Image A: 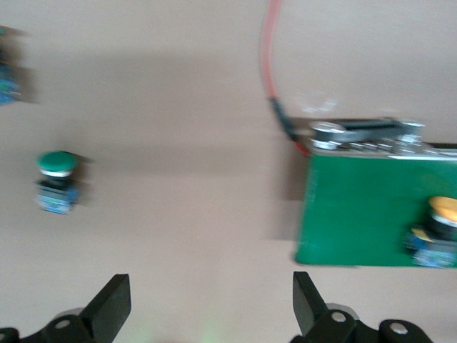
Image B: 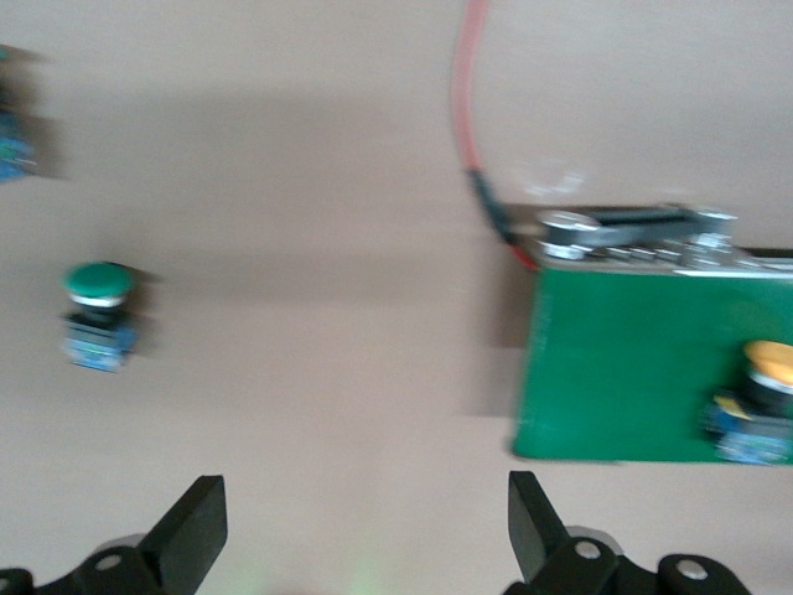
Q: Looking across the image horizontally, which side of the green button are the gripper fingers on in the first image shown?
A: right
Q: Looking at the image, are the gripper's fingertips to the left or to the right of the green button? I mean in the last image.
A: right
